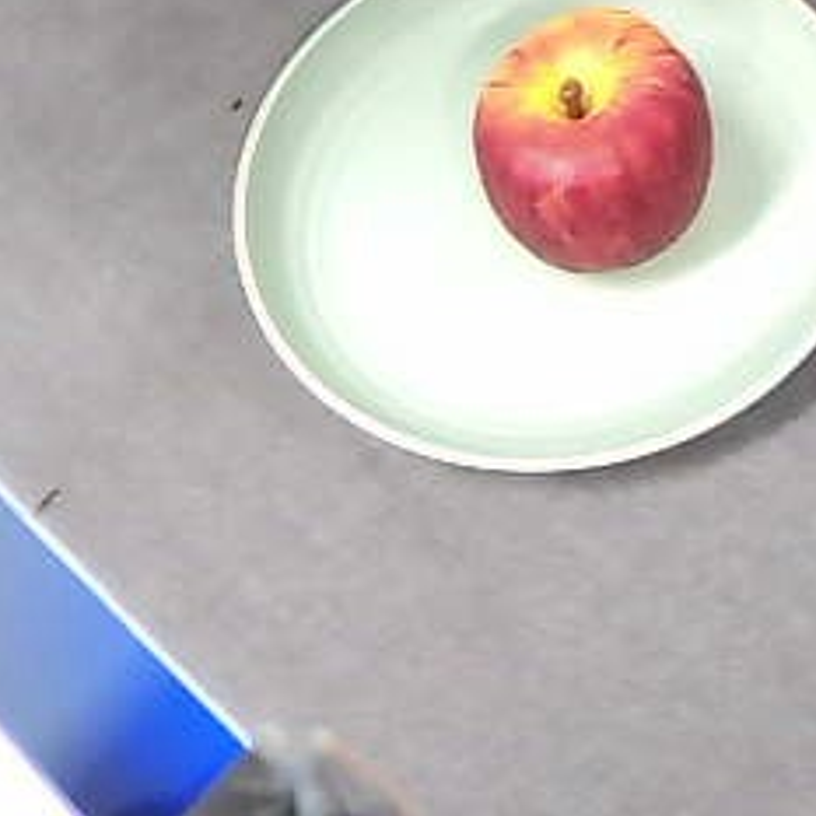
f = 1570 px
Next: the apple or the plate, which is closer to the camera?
The apple, it seems.
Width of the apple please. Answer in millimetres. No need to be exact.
Roughly 75 millimeters.
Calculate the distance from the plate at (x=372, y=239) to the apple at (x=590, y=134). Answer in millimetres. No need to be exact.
Roughly 101 millimeters.
